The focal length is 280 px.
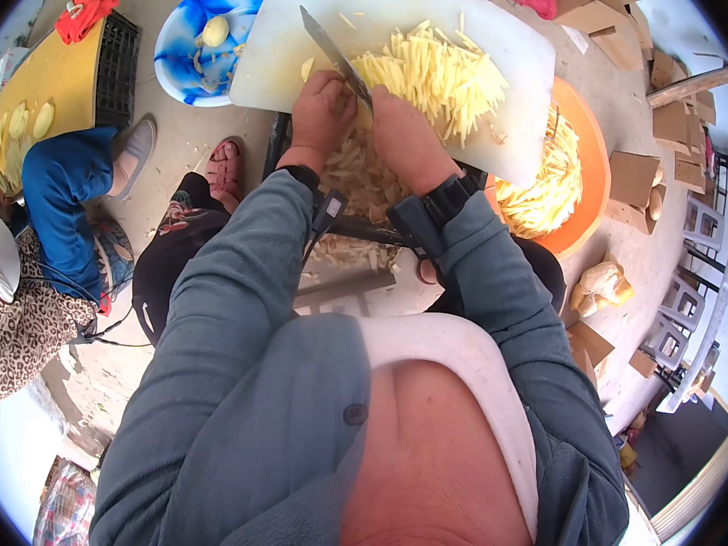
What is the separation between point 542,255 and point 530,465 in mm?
290

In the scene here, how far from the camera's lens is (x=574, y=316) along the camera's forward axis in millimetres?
1012

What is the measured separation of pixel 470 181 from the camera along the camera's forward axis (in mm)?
277

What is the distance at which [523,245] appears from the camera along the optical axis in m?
0.33

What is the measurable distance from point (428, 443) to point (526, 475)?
7.5 centimetres

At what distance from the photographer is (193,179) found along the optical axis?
399 mm

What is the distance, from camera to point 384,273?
773 mm

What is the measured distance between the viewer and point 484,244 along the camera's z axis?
0.878ft

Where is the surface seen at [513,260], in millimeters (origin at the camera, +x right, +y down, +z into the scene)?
(157, -13, 263)

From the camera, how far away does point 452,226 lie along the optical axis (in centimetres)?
27.7

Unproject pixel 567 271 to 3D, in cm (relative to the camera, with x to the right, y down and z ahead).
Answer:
(81.7, -0.2, 90.6)

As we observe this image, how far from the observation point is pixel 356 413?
0.486 feet

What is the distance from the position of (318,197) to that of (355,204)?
19.8cm

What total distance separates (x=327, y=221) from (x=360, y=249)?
0.39m

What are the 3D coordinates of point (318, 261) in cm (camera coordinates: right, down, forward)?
(-11.8, -3.1, 72.9)

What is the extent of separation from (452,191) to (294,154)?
20.5cm

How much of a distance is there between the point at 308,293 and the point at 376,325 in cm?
55.0

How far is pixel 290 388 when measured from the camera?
0.15m
